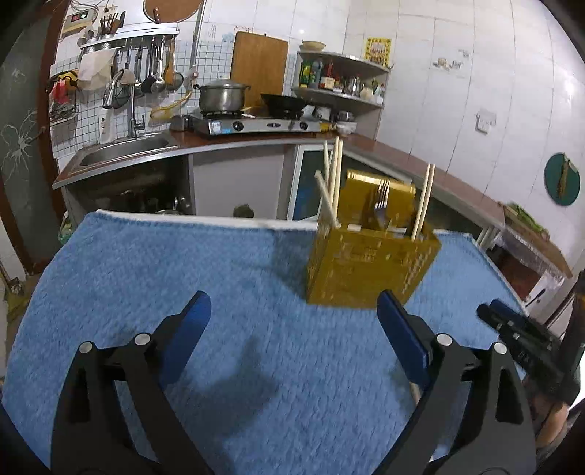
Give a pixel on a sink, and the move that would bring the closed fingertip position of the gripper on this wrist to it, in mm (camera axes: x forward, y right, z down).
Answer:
(124, 152), offset (619, -740, -393)

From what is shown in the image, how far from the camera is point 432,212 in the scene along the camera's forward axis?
103.0cm

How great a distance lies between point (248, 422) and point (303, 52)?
1.96 metres

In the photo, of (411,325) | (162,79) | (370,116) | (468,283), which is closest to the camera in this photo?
(411,325)

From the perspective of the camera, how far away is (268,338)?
0.25 m

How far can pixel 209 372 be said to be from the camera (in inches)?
7.78

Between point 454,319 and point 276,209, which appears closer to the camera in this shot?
point 454,319

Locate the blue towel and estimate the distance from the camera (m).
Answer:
[183, 263], 0.319 m

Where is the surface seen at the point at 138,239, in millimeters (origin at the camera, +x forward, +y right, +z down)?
(340, -277, 11)

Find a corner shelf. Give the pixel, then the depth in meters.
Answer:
[340,80], 1.476 meters

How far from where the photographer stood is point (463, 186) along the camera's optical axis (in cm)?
106.3

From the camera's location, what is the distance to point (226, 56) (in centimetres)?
109.4

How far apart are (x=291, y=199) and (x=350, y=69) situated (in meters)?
1.23

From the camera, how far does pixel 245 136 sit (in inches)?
40.31

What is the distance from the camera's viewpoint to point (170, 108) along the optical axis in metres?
1.04

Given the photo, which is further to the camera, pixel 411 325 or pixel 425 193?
pixel 425 193

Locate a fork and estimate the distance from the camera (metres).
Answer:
[382, 205], 0.293 metres

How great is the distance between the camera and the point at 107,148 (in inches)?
30.85

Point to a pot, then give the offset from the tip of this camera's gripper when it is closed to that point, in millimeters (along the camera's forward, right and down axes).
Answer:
(223, 95), offset (800, -338, -714)

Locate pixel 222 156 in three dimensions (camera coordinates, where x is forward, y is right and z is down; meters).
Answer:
(0.989, -0.330, -0.359)

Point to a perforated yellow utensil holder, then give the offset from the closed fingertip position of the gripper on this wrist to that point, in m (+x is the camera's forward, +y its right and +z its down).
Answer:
[366,270], offset (0.131, 0.090, 0.011)

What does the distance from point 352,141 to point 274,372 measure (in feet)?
4.79

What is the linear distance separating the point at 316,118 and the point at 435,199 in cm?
101.5
